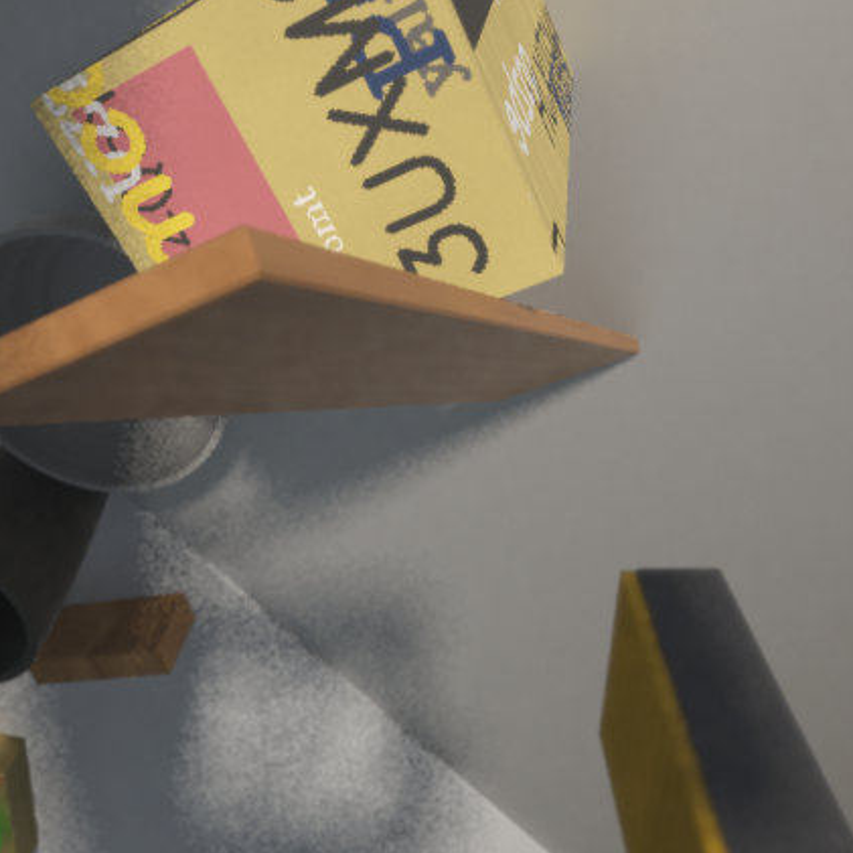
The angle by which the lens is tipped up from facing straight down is 33°.
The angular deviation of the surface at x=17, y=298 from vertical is 33°.
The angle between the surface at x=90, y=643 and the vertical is 0°.
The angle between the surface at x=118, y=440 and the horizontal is 68°.
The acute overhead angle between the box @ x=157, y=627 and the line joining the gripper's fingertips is 15°.
